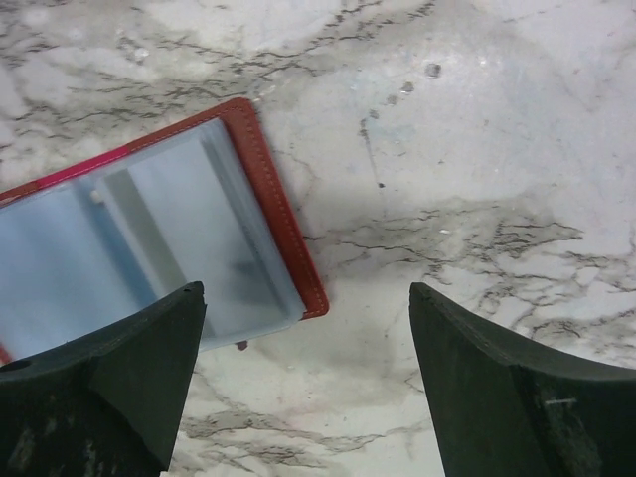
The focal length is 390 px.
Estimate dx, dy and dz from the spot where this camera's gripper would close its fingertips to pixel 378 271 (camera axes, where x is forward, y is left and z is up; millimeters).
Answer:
(37, -33, 5)

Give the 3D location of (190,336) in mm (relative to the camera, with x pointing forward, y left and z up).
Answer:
(133, 45, -32)

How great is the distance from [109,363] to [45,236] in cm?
12.1

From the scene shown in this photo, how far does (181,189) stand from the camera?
0.160 meters

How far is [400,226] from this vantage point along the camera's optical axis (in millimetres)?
178

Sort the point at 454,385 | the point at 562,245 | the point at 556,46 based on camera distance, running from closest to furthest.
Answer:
the point at 454,385 → the point at 556,46 → the point at 562,245

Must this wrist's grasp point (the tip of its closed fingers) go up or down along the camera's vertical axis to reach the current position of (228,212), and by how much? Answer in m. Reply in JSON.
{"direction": "up", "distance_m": 0.032}

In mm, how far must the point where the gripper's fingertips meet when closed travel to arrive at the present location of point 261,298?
36

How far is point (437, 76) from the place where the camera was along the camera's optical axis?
156mm

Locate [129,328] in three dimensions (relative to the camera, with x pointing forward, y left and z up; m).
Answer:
(0.099, 0.049, -0.022)

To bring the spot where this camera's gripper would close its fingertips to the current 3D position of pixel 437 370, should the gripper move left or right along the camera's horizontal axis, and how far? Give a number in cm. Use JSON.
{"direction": "right", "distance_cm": 4.0}

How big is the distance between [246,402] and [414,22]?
20.2cm

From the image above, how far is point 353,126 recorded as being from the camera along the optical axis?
0.164 metres

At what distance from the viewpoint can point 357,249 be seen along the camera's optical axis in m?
0.183

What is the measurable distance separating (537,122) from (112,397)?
177 mm

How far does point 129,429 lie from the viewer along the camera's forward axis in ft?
0.300

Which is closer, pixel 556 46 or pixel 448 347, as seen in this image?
pixel 448 347

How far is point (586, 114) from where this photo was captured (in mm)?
159

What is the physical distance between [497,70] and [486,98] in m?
0.011

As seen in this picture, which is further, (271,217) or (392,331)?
(392,331)

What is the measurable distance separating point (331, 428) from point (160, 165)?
0.547ft

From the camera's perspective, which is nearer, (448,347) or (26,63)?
(448,347)

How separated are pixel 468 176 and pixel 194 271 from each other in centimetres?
12.8

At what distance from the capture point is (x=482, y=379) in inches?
3.27

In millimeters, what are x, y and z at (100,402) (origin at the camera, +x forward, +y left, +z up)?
(80, 46, -34)

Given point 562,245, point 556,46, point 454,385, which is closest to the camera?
point 454,385

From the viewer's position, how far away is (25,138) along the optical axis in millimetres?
170
